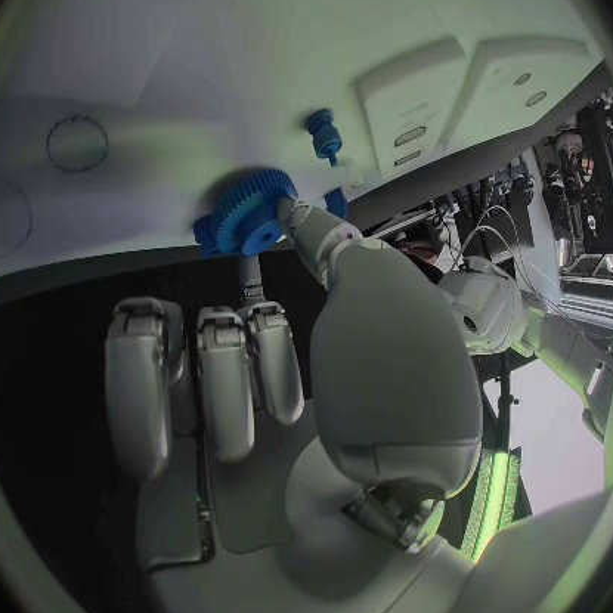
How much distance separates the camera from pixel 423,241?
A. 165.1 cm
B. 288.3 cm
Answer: A
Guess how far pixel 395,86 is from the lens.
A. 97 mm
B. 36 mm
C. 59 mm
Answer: C
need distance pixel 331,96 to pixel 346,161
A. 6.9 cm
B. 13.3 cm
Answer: A
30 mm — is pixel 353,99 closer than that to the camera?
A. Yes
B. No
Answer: B
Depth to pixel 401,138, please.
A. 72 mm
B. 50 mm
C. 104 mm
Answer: C
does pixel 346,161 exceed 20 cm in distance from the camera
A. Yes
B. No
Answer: B
